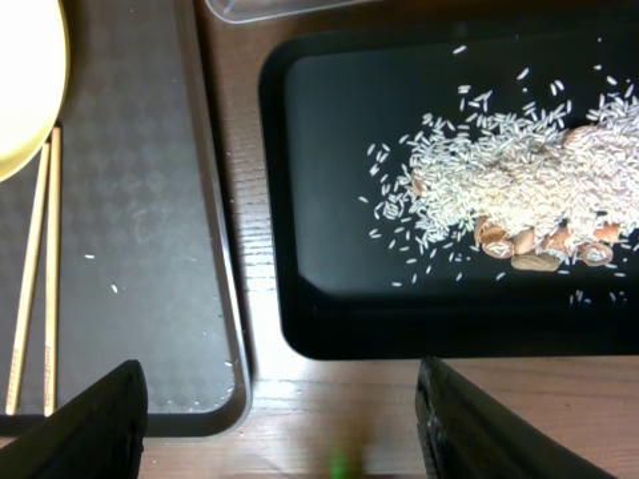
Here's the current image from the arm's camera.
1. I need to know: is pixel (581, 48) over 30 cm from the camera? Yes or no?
no
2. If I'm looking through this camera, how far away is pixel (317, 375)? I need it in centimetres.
32.9 cm
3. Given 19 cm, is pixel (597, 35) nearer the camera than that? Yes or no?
no
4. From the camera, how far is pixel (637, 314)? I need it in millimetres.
300 mm
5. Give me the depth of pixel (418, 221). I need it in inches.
11.0 in
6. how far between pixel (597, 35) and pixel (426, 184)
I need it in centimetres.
11.2 cm
